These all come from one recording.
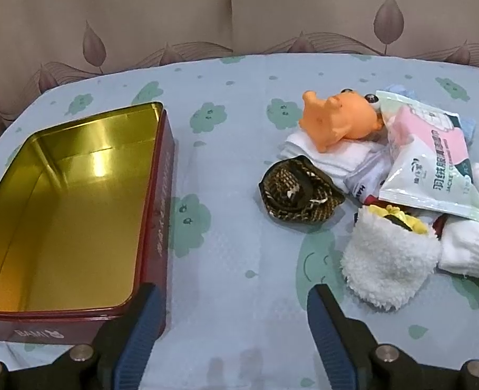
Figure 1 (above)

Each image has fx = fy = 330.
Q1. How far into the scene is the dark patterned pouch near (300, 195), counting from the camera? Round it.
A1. 25 cm

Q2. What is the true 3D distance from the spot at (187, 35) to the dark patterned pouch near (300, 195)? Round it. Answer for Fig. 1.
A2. 38 cm

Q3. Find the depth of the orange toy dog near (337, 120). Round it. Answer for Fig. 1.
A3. 26 cm

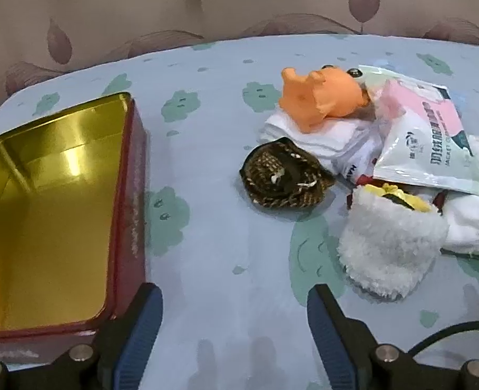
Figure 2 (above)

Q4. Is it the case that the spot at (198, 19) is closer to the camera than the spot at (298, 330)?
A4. nope

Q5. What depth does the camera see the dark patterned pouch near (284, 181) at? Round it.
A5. 22 cm

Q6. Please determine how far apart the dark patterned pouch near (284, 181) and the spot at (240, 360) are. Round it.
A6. 12 cm

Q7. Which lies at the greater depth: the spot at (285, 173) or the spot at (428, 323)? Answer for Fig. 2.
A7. the spot at (285, 173)

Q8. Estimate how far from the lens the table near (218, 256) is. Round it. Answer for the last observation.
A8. 21 cm

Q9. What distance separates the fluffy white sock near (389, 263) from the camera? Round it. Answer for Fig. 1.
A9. 18 cm

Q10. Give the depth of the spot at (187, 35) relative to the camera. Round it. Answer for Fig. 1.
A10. 48 cm

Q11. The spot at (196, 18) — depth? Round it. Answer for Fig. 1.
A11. 46 cm

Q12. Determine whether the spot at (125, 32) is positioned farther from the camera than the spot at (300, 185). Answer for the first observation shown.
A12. yep

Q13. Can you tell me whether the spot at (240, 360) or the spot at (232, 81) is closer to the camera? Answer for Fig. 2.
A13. the spot at (240, 360)

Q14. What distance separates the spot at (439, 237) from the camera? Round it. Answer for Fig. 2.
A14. 16 cm

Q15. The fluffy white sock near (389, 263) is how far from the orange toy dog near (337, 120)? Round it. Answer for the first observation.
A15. 13 cm

